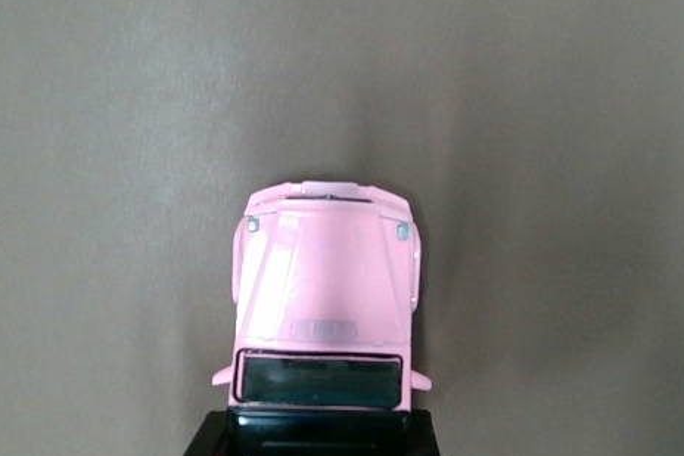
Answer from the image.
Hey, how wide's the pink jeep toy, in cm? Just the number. 4.7
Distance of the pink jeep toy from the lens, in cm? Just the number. 14.3
